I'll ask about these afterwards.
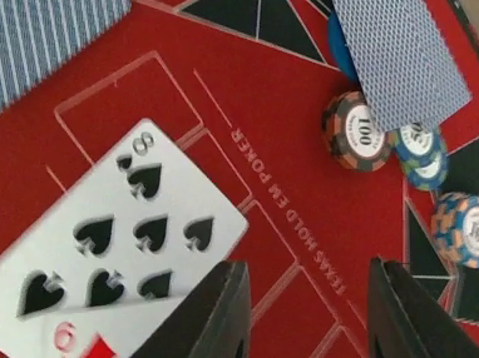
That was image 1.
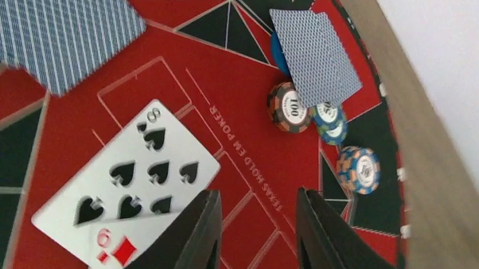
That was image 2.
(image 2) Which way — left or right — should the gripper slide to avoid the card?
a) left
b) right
b)
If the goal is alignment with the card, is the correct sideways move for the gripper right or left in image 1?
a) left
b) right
a)
